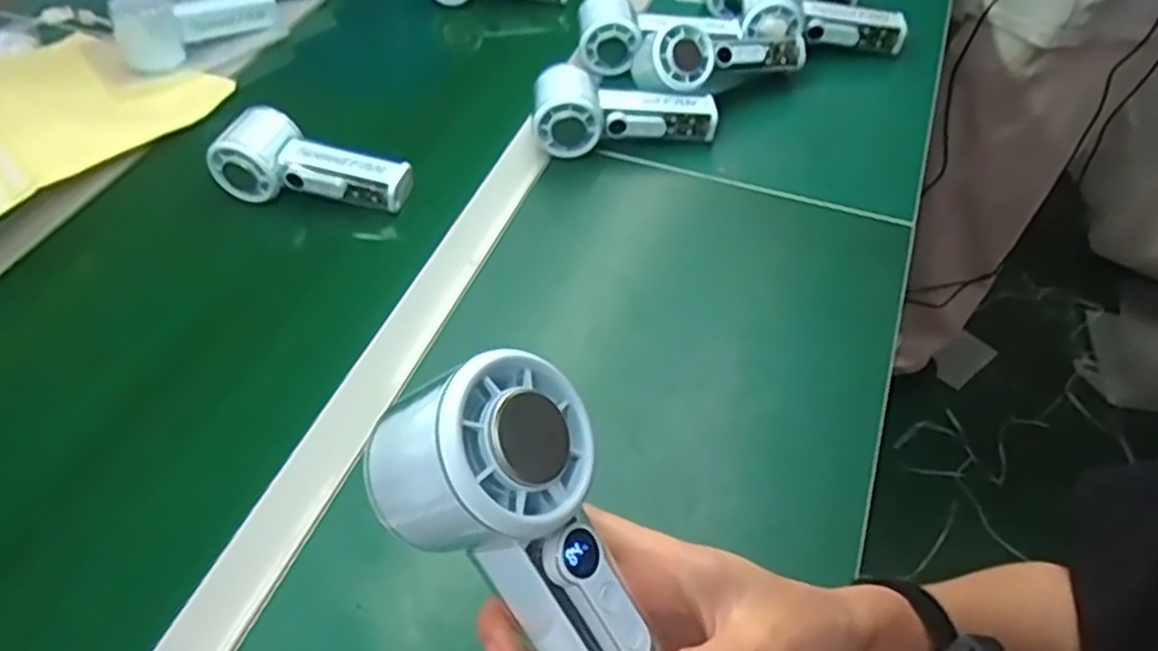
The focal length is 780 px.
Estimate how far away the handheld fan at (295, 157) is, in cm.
63.3
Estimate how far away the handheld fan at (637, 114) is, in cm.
65.4
